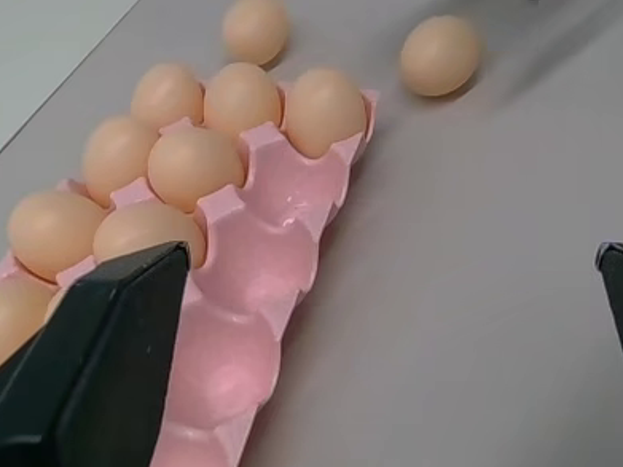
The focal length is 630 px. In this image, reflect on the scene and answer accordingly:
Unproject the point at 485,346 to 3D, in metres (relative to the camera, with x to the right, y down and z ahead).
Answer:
(0.066, 0.043, 0.236)

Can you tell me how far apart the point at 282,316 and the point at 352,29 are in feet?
0.747

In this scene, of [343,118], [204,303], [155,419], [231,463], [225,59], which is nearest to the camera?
[155,419]

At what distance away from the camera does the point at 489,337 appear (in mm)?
238

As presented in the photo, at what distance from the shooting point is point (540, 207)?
0.894 ft

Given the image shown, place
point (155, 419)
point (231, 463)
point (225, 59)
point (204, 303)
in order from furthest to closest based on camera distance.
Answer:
point (225, 59) → point (204, 303) → point (231, 463) → point (155, 419)

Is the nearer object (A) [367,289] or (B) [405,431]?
(B) [405,431]

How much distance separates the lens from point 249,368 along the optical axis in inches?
9.34

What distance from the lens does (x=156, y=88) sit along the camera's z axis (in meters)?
0.320

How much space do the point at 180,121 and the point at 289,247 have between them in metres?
0.098

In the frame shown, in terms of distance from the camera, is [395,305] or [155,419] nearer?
[155,419]

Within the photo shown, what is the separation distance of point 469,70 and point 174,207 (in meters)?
0.168

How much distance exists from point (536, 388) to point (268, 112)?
6.81 inches

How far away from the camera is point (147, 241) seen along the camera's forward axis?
248mm

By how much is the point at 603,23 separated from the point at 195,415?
0.301m

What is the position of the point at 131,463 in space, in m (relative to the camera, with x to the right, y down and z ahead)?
(-0.022, 0.028, 0.078)

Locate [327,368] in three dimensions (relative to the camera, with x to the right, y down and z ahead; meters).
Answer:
(0.006, 0.053, 0.245)

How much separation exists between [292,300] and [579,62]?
0.698 ft

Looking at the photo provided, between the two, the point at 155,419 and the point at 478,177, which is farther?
the point at 478,177

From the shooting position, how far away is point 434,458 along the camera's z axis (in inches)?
8.43

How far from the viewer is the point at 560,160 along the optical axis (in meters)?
0.288

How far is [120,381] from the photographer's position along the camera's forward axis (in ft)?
0.242

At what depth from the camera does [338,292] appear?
0.878 ft
